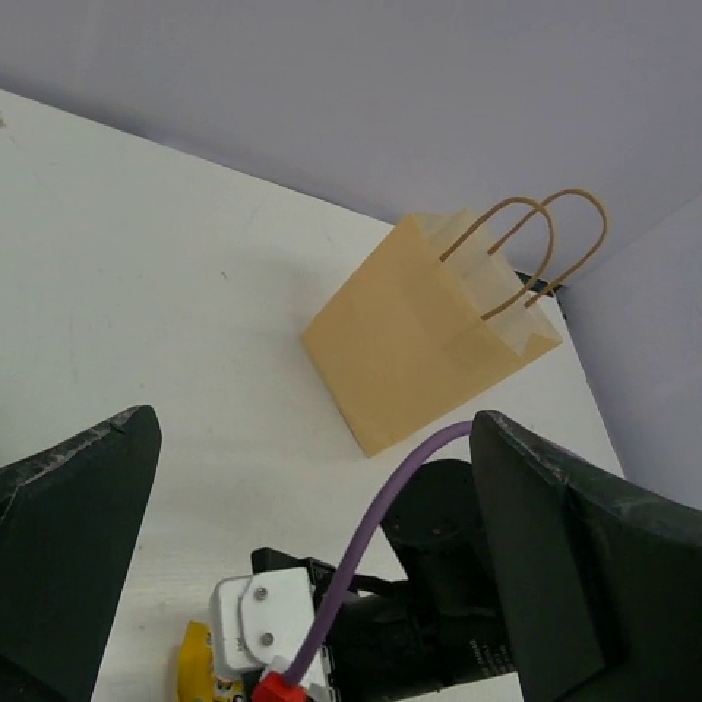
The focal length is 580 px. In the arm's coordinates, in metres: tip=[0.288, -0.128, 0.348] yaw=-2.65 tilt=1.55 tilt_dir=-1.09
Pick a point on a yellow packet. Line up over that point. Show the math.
Yellow packet: pixel (195, 666)
Spot straight below the gripper: (59, 644)
Offset right in the picture ~ 0.087 m
Offset up in the picture ~ -0.008 m
Picture right, in the arm's axes = (cos(yaw), sin(yaw)) = (cos(-2.65), sin(-2.65)) = (-0.882, -0.472)
Picture up, in the arm's axes = (-sin(yaw), cos(yaw)) = (0.472, -0.882)
Move = offset right * picture right + offset up * picture up = 0.087 * (-0.882, -0.472) + (-0.008) * (0.472, -0.882) = (-0.081, -0.034) m
Goal = tip + move = (0.288, -0.128) + (-0.081, -0.034) = (0.207, -0.162) m
Length of the move = sqrt((-0.081)**2 + (-0.034)**2) = 0.088 m
Lined up already (within 0.02 m)? 0.088 >= 0.02, so no
